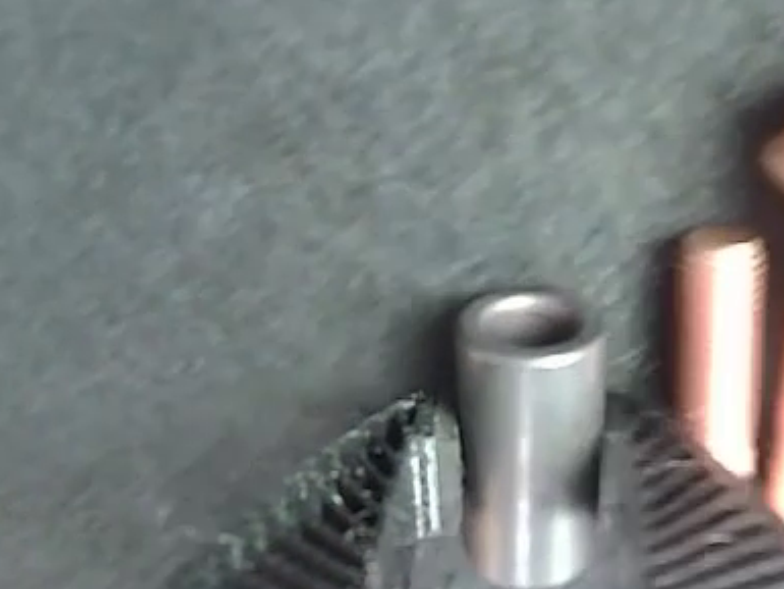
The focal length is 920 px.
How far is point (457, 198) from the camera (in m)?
0.120
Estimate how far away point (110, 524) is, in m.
0.142
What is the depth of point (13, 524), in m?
0.141
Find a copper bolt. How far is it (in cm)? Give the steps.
Location: (723, 259)
Edge pixels: (678, 349), (760, 352)
Apparent size = √((760 − 678)² + (352 − 349)²) = 82 px
Actual size ≈ 1.1 cm
Depth = focal length × actual size ÷ apparent size = 920 × 1.1 ÷ 82 = 12.3 cm
